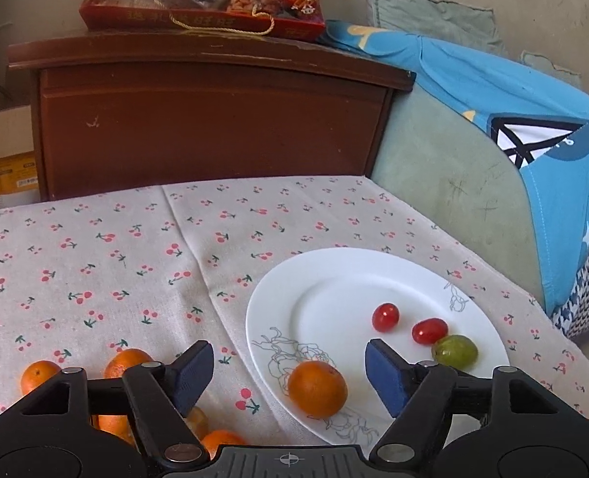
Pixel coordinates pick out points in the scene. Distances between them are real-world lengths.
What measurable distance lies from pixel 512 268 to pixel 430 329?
166 mm

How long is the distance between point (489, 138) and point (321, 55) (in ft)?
0.69

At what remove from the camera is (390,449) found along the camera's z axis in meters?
0.06

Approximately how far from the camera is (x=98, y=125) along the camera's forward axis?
333 mm

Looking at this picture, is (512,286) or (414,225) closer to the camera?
(512,286)

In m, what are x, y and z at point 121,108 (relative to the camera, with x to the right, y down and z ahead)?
(-0.181, -0.140, 0.335)

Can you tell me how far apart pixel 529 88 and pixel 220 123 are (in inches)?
13.32

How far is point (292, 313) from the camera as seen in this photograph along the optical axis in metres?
0.25

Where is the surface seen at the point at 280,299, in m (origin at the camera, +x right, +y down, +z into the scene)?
(-0.010, 0.043, 0.259)

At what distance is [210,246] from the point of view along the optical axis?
30.3 centimetres

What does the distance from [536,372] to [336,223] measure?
251 mm

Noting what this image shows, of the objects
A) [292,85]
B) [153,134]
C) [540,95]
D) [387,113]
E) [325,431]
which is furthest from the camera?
[387,113]

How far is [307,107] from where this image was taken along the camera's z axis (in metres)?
0.42

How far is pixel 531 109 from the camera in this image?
0.29 metres

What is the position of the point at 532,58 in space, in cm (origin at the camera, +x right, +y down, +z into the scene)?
(69.8, -54.4, 80.3)

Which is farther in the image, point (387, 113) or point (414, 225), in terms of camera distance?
point (387, 113)

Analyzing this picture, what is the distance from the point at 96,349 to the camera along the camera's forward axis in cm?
19.8

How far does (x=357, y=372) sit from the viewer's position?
0.22 metres

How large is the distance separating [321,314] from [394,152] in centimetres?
31.8

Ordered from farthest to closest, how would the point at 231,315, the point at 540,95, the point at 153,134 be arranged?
the point at 153,134, the point at 540,95, the point at 231,315

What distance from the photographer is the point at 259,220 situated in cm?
35.4

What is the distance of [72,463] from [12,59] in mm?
378

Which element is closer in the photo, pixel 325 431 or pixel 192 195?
pixel 325 431
